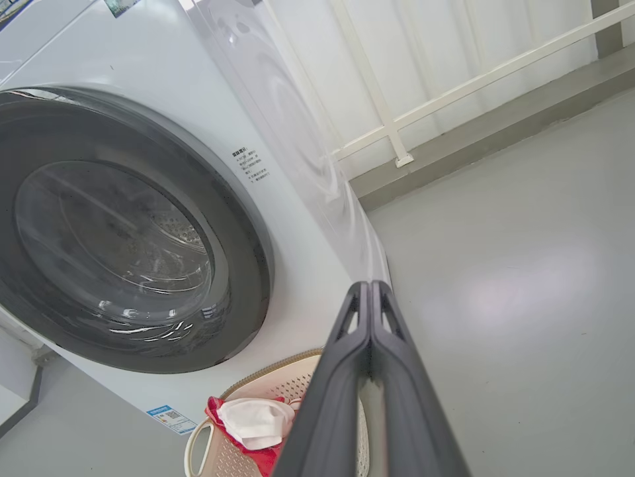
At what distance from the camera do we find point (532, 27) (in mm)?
1033

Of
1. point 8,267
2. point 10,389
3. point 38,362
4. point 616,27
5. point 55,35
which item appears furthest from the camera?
point 38,362

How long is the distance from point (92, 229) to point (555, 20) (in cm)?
148.6

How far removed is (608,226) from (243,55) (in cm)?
75.2

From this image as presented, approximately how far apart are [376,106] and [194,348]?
0.966 m

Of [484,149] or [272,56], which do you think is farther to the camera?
[484,149]

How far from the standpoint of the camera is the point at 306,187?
1.640 ft

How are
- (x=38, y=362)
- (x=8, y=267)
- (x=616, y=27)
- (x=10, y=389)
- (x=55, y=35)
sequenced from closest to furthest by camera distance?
(x=55, y=35), (x=8, y=267), (x=616, y=27), (x=10, y=389), (x=38, y=362)

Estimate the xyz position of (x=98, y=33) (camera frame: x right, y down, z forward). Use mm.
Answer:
(-247, -232, 383)

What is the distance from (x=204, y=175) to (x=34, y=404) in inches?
63.07

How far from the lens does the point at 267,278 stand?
487mm

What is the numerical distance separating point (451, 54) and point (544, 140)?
45.2 cm

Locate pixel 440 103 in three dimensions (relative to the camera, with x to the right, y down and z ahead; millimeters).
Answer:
(444, -494, 1126)

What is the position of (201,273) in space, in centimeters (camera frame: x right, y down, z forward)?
(-19.9, 6.1, 58.5)

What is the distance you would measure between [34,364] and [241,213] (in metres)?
1.691

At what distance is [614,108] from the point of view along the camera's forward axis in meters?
0.907

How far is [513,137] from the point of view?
42.84 inches

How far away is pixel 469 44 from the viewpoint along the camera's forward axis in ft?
3.574

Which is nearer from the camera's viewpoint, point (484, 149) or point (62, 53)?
point (62, 53)

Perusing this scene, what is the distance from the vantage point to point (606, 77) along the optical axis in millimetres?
953

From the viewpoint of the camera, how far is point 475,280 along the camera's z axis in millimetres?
689

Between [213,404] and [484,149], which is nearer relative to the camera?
[213,404]

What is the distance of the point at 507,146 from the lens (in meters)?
1.104
